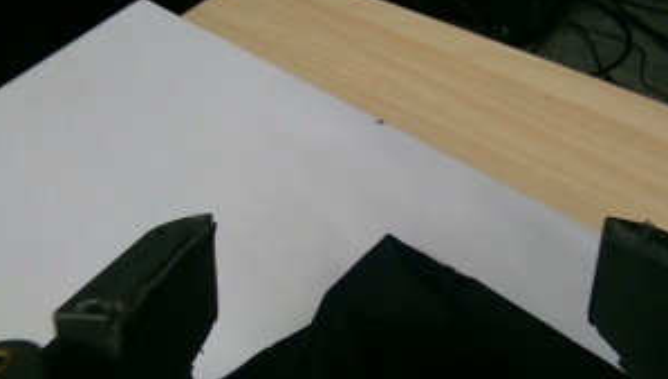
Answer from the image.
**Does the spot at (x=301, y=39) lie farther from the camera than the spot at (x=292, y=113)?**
Yes

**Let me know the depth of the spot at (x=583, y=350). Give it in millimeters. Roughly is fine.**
139

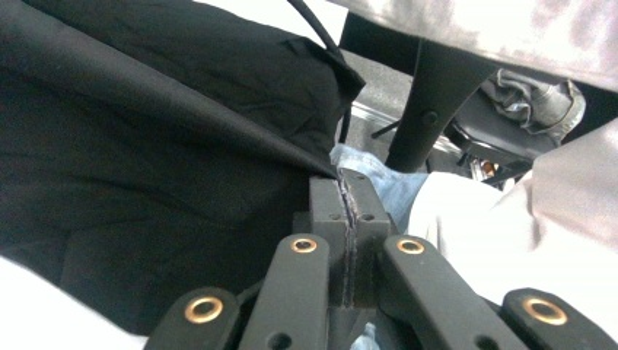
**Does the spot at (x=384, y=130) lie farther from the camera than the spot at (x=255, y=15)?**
Yes

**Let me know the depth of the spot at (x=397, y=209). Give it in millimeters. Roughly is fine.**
340

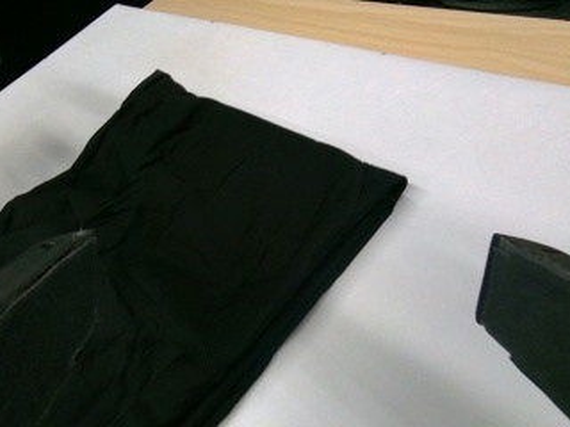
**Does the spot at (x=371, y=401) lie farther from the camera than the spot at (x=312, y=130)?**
No

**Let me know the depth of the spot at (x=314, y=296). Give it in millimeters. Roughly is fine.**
188

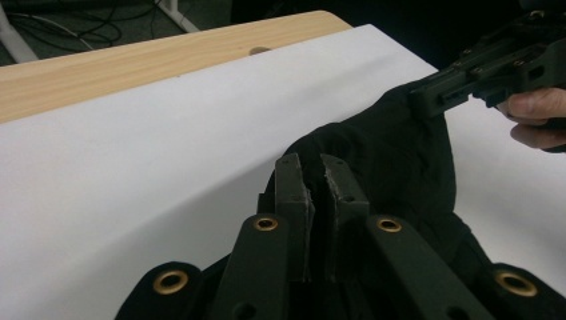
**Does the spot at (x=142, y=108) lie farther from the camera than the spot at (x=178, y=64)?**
No

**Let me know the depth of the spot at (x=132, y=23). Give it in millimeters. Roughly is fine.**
1474

